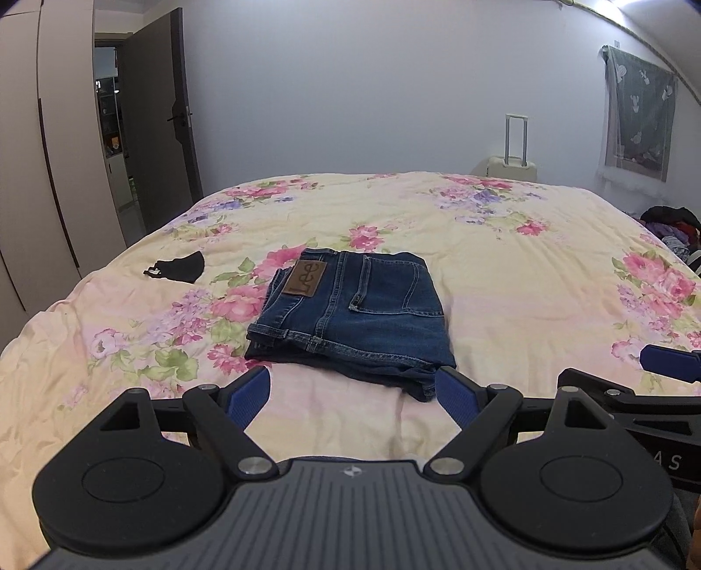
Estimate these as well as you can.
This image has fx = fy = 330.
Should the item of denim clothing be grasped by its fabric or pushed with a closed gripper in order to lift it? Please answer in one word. Grasped
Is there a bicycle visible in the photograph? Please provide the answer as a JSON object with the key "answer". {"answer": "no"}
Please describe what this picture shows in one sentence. The picture shows a black gripper with blue pads in front of a bed with a floral cover, on which lie a pair of folded jeans and a small black cloth item, with a pale suitcase and an open door in the background.
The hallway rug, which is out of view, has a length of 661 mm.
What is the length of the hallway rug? The length of the hallway rug is 661 mm.
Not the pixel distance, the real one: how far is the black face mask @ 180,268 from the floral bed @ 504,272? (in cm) 67.5 centimetres
